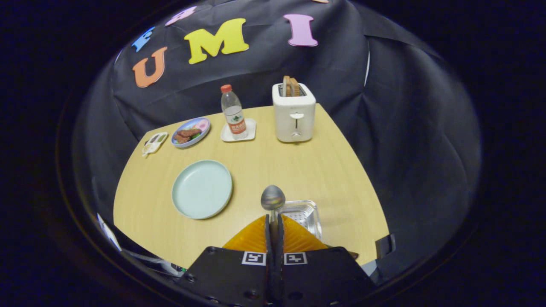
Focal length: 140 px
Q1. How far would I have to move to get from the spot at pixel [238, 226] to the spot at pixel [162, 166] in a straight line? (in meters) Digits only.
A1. 0.441

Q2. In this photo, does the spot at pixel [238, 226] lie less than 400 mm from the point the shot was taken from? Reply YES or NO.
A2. YES.

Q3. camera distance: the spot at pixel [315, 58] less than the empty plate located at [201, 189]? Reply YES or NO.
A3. NO.

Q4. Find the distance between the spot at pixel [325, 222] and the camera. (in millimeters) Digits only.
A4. 277

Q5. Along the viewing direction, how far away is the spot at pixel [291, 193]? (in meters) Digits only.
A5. 0.343

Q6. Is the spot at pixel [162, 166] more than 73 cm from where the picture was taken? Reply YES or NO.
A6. NO.

